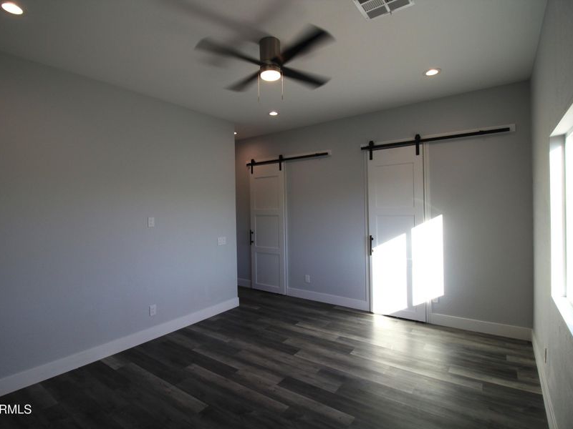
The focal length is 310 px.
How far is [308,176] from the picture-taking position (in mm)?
5003

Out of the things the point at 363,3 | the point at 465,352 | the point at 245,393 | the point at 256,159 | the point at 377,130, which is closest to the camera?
the point at 363,3

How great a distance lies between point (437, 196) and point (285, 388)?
2835mm

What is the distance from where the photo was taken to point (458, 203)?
375 cm

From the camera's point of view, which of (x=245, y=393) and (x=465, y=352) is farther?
(x=465, y=352)

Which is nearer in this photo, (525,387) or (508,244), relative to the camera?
(525,387)

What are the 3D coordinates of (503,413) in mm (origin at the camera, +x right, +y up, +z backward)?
(1528, -1404, -2211)

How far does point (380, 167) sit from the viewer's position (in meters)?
4.29

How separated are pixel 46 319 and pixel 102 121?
1957mm

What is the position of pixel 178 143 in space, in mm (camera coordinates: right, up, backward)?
(-1367, 902, -3909)

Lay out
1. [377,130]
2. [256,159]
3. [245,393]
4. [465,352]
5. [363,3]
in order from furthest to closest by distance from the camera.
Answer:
[256,159], [377,130], [465,352], [245,393], [363,3]

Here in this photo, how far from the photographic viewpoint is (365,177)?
4433 millimetres

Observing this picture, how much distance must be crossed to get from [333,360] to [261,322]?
4.21 ft

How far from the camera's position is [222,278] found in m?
4.50

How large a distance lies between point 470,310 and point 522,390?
4.25ft

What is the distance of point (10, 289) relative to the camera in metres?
2.54

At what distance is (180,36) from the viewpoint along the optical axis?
7.77 feet

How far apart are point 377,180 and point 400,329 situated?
1951 millimetres

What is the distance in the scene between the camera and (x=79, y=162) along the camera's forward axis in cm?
298

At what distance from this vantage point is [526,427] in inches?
81.6

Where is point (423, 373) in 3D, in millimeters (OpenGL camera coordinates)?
(1206, -1403, -2755)

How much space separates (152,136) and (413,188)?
329 centimetres

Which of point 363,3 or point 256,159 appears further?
point 256,159
